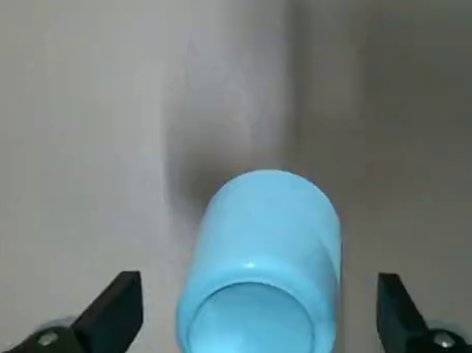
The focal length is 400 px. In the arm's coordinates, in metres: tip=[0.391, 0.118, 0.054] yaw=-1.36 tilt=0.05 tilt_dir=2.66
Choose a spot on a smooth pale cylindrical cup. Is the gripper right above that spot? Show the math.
Smooth pale cylindrical cup: pixel (257, 305)
Going straight down, the gripper lands at: (262, 280)
Error right in the image ≈ 0.001 m
Error up in the image ≈ 0.007 m, ignoring height (the point only appears below the landing spot because of the viewpoint)
Image right, in the arm's axes = (cos(yaw), sin(yaw)) = (cos(-1.36), sin(-1.36)) = (0.209, -0.978)
Image up, in the arm's axes = (-sin(yaw), cos(yaw)) = (0.978, 0.209)
Move = error right * image right + error up * image up = 0.001 * (0.209, -0.978) + 0.007 * (0.978, 0.209) = (0.007, 0.000) m
New position = tip + move = (0.391, 0.118) + (0.007, 0.000) = (0.398, 0.118) m
Length of the move = sqrt(0.007^2 + 0.000^2) = 0.007 m
Lined up (within 0.02 m)? 0.007 < 0.02, so yes
